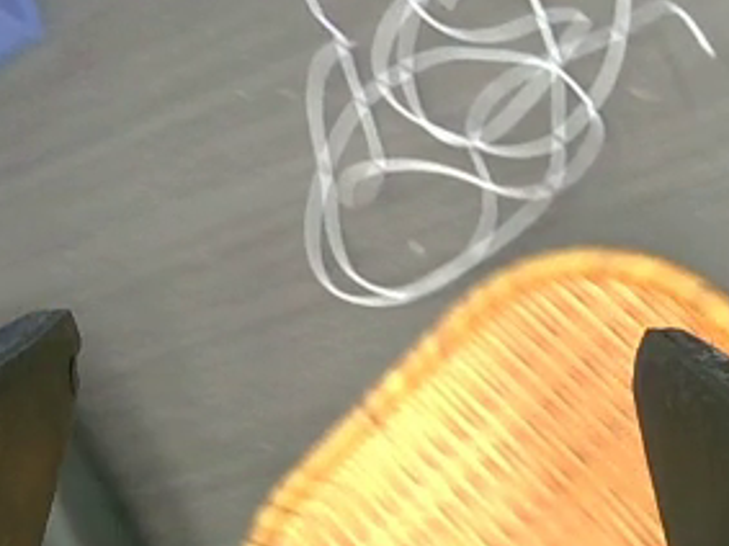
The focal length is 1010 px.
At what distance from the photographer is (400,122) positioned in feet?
1.249

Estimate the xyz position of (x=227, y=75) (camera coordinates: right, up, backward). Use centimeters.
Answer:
(-5.8, 8.3, -42.4)

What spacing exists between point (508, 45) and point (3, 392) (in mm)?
281

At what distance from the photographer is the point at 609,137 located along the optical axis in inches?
13.46

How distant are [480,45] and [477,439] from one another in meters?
0.146

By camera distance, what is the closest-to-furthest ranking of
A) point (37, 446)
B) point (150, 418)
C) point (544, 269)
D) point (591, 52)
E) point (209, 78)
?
point (37, 446), point (544, 269), point (591, 52), point (150, 418), point (209, 78)

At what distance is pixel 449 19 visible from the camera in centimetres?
38.2

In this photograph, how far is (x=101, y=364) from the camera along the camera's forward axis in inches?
16.43

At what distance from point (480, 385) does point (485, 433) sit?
0.016 metres

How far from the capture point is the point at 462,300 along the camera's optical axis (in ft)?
1.155

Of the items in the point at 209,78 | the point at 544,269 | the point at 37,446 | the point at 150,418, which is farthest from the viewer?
the point at 209,78

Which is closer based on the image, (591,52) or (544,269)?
(544,269)

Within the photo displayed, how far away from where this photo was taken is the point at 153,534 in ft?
1.266

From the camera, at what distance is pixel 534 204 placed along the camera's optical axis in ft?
1.142

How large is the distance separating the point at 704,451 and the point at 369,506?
0.222 m

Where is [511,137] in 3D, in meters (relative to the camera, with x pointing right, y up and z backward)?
(0.052, 0.048, -0.358)

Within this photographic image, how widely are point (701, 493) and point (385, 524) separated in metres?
0.218

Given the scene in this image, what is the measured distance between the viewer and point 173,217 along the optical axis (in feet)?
1.375

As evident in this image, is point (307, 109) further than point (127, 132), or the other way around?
point (127, 132)

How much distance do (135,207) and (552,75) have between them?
185 mm

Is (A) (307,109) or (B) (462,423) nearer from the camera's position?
(B) (462,423)

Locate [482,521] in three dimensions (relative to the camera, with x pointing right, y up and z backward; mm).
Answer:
(37, -78, -321)

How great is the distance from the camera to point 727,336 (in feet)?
0.942
